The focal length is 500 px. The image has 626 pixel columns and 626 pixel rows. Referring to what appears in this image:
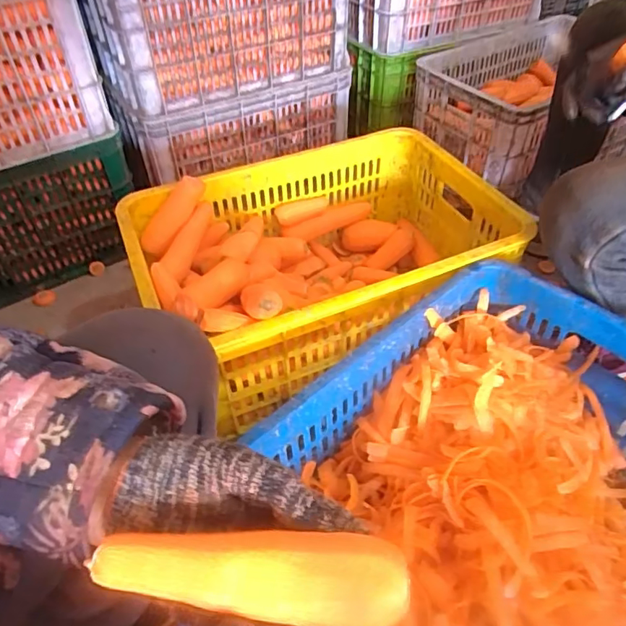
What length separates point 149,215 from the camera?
2.510 ft

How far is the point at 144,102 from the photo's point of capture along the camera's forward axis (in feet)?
3.072

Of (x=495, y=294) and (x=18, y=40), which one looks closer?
(x=495, y=294)

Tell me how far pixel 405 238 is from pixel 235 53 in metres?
0.487

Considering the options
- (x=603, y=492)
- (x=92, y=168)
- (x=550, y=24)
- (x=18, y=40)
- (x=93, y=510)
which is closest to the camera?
(x=93, y=510)

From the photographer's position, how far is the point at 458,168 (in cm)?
75.5

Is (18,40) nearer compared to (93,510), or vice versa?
(93,510)

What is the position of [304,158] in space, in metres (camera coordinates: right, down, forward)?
(-0.013, -0.247, 0.804)

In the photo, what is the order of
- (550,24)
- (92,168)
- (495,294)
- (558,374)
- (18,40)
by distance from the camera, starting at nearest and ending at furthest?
(558,374)
(495,294)
(18,40)
(92,168)
(550,24)

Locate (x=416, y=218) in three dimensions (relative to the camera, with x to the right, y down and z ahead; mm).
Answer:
(187, -171, 913)

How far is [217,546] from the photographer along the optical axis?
22.7cm

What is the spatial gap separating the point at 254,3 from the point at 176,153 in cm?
31.5

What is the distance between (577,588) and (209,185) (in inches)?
26.38

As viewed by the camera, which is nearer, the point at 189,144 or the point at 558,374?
the point at 558,374

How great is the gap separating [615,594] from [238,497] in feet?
1.332

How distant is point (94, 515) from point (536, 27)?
1400 millimetres

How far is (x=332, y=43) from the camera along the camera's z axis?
1035mm

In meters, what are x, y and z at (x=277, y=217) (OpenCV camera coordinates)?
(-0.059, -0.162, 0.848)

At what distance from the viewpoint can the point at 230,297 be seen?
0.638 m

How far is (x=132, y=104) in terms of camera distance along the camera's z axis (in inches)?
39.57

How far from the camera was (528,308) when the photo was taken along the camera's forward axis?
0.605 meters

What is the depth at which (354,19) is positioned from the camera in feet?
3.906

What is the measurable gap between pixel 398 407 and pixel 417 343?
8.0 centimetres
